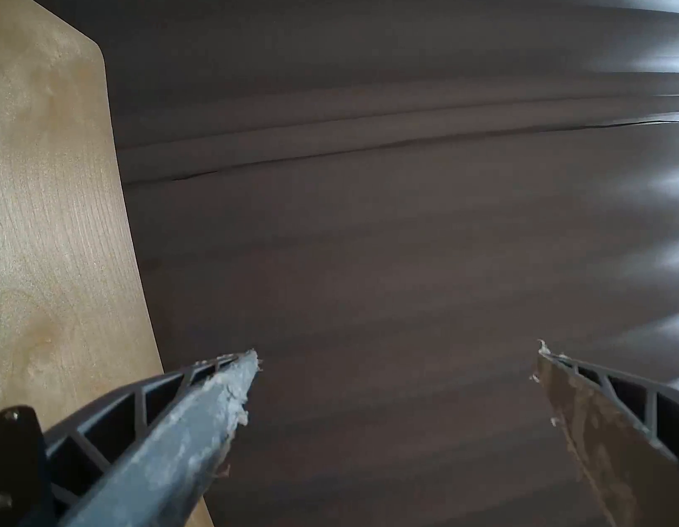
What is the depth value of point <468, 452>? 106.4 cm.
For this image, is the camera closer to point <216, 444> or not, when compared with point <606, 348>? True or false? True.
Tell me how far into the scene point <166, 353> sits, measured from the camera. 99.7 cm.
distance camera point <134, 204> 94.3 cm.
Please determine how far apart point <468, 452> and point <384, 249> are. 60.8 cm.
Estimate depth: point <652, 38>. 93.8 cm.
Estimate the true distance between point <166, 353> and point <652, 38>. 156.0 cm.
